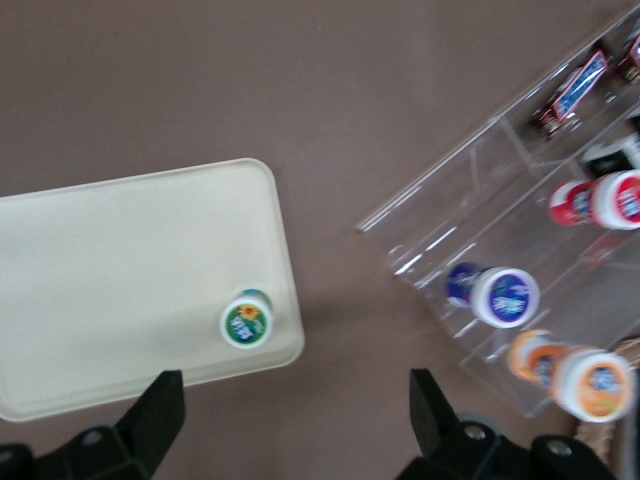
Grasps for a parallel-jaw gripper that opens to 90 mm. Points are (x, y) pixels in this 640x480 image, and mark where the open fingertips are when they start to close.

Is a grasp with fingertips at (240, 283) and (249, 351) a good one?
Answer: Yes

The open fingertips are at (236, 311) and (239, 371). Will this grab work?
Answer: No

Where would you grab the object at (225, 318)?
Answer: [[218, 304], [279, 329]]

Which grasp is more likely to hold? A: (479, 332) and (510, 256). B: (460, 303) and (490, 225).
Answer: A

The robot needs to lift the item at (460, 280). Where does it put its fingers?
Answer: [[480, 330], [503, 256]]

